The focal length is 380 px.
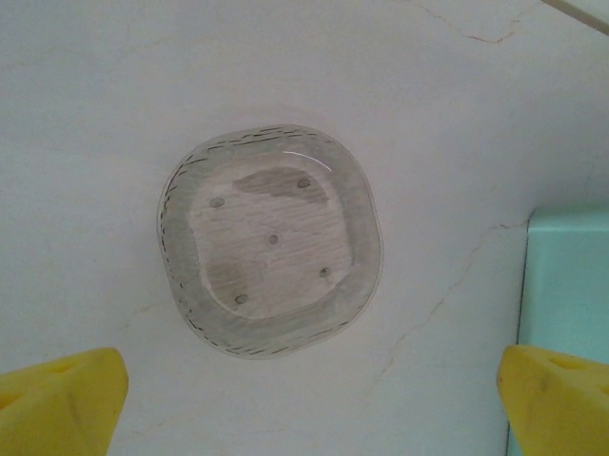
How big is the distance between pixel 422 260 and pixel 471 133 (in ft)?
0.403

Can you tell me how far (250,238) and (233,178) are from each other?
0.042 meters

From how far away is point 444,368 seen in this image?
306 mm

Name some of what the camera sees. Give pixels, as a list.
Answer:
- clear plate (271, 254)

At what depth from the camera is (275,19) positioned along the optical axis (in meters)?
0.264

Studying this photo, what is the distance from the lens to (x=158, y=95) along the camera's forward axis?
0.769 feet

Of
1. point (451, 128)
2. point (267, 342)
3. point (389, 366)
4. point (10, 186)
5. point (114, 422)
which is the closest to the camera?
point (114, 422)

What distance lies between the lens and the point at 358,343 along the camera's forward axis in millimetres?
278

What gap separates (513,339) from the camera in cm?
33.4

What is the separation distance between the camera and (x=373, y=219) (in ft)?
0.941

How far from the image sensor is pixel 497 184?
13.13 inches

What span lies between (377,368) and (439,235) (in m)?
0.118

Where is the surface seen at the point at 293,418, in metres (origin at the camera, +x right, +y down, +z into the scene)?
(-0.008, 0.133, 0.258)

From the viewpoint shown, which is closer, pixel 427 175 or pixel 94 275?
pixel 94 275

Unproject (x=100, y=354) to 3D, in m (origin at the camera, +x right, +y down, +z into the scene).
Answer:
(-0.047, 0.030, 0.086)

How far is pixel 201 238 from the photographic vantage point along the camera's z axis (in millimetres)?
241

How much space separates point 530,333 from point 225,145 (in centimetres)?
29.9

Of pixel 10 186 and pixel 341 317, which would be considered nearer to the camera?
pixel 10 186
